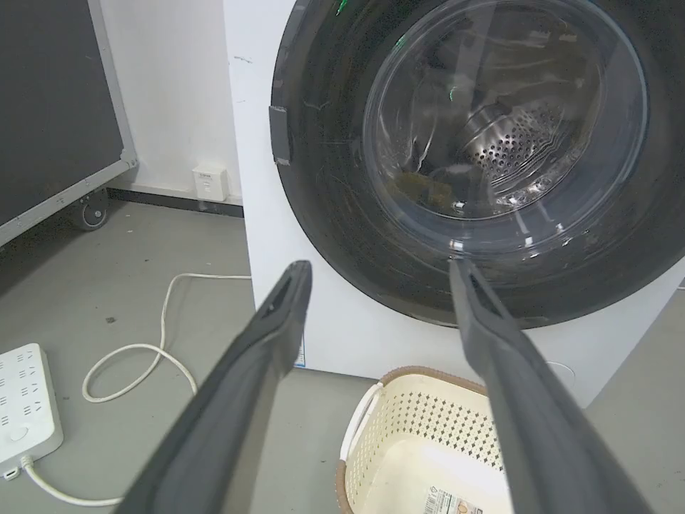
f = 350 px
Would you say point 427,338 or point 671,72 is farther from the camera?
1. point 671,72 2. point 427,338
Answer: 2
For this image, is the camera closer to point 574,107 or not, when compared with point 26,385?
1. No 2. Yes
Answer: 2
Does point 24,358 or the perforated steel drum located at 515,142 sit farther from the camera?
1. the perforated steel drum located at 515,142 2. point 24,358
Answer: 2
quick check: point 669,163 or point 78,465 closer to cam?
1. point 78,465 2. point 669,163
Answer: 2
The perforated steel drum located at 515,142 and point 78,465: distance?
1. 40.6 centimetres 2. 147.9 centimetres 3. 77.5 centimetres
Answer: 3
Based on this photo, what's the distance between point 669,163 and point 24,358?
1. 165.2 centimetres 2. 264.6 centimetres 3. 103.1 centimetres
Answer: 3
